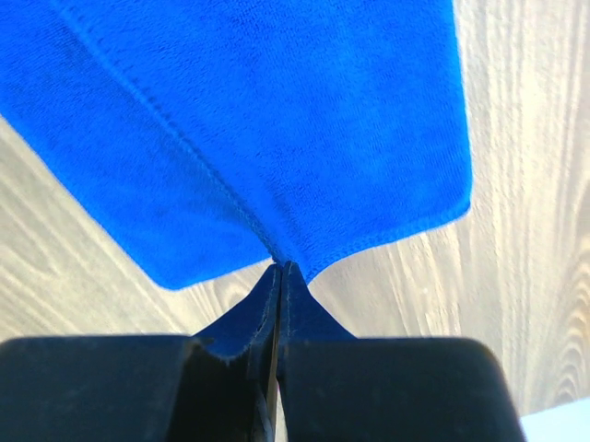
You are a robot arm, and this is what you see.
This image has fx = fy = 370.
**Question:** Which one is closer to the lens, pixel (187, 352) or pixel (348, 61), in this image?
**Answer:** Pixel (187, 352).

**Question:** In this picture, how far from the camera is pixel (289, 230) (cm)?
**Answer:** About 16.7 centimetres.

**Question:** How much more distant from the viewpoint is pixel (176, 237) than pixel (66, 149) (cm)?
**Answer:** About 3.2 centimetres.

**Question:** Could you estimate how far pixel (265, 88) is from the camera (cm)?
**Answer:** About 14.0 centimetres.

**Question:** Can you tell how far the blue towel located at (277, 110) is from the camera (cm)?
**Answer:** About 14.5 centimetres.

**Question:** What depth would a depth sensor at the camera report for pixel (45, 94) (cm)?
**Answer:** About 13.5 centimetres.

